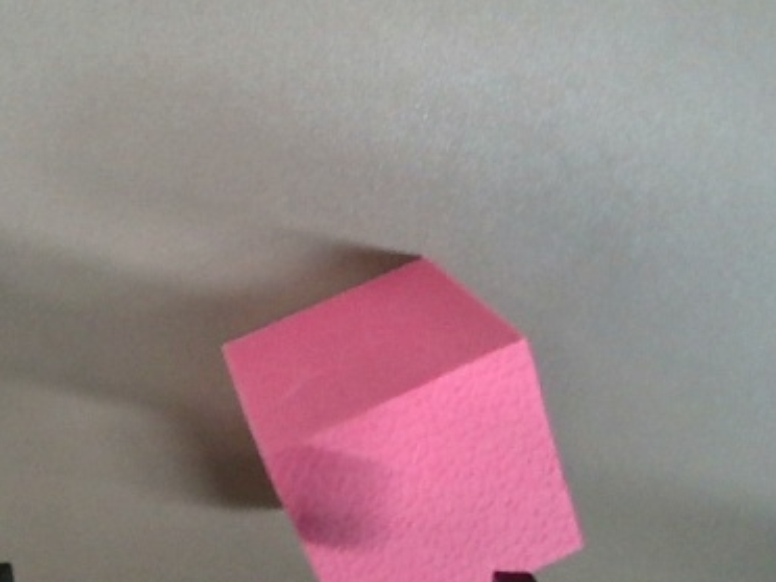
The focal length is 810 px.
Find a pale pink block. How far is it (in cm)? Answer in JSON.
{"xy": [393, 405], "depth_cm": 16.8}
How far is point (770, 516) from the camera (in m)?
0.28
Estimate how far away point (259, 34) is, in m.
0.19
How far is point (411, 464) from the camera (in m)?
0.17
